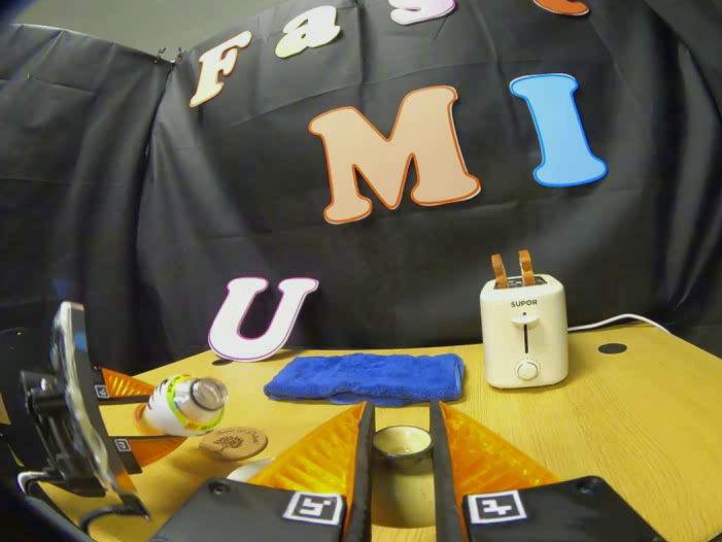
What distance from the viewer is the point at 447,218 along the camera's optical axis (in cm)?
71.2

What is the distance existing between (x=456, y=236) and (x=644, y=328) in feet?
1.65

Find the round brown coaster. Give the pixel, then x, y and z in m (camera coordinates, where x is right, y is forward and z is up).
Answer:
(233, 441), at (-0.184, 0.377, -0.263)

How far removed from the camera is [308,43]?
0.83 meters

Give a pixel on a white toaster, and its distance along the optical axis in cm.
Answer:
(525,331), 41.1 cm

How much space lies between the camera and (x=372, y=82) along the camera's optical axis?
2.464ft

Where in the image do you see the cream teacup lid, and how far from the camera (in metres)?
(402, 446), 0.120 metres

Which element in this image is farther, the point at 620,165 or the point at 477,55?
the point at 477,55

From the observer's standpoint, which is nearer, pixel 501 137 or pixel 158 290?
pixel 501 137

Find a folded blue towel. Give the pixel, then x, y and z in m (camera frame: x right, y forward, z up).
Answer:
(364, 376), at (0.001, 0.512, -0.194)

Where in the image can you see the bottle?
[182,403]

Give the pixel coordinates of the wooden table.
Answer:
(673,430)

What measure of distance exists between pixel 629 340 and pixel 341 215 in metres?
0.74

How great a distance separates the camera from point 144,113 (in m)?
1.07

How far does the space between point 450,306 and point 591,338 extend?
33.4cm

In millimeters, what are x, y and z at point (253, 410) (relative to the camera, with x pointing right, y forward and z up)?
(-187, 493, -264)

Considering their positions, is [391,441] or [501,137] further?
[501,137]

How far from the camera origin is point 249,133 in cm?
92.3

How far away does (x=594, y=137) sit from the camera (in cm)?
54.4

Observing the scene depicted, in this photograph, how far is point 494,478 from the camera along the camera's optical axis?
3.04 inches

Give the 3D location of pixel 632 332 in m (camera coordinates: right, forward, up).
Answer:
(0.568, 0.516, -0.156)

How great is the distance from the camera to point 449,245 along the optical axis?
719 millimetres

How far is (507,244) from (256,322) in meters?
0.72
